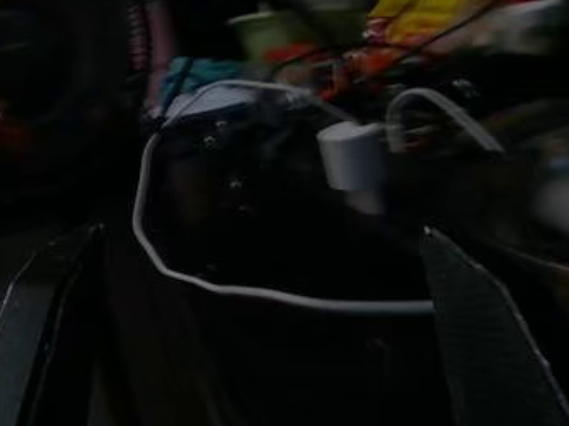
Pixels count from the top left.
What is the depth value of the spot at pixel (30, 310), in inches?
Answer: 3.1
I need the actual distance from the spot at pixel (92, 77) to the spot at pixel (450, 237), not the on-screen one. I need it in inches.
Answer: 28.8
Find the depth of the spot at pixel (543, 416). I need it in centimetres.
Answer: 7.8
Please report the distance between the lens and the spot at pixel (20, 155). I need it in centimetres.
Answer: 76.9
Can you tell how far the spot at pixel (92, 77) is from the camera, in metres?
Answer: 0.777
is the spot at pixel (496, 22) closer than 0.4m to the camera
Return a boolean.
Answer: false
